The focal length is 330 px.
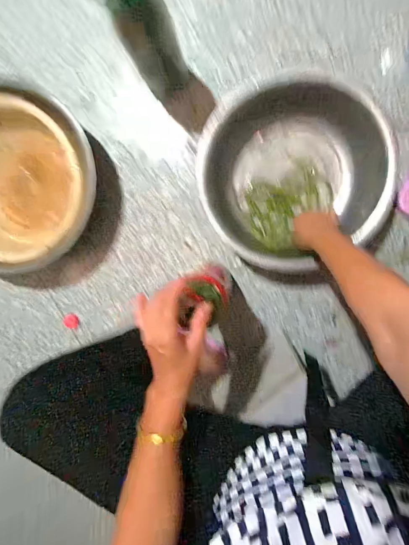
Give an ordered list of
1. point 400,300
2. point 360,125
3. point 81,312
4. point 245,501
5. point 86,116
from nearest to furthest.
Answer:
point 400,300
point 245,501
point 360,125
point 86,116
point 81,312

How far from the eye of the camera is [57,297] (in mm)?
772

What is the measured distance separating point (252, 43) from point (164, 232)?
0.431 meters

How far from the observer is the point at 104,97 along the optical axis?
2.337 ft

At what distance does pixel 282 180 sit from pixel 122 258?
1.290ft

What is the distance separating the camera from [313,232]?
0.484 metres

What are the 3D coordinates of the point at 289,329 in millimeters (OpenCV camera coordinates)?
(192, 129, 736)

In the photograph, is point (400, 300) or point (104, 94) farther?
point (104, 94)

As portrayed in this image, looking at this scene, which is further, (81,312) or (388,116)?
(81,312)

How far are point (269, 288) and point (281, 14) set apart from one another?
566mm

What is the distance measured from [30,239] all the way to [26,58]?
38.9cm

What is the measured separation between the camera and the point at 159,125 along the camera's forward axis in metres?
0.719

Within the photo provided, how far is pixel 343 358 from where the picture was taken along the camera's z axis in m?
0.722

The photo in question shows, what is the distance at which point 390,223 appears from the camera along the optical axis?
69.7 centimetres

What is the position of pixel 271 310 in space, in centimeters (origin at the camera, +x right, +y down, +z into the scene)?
(15.0, 8.6, 72.9)

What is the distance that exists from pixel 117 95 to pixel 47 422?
650mm

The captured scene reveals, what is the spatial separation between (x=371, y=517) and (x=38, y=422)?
377 mm

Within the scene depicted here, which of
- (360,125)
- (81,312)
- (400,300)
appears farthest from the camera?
(81,312)

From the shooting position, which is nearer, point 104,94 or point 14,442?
point 14,442

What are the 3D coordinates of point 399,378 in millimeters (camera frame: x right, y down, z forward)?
(186, 101, 312)

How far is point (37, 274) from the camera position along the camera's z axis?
789mm

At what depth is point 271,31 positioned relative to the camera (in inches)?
26.43

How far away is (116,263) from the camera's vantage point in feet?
2.477
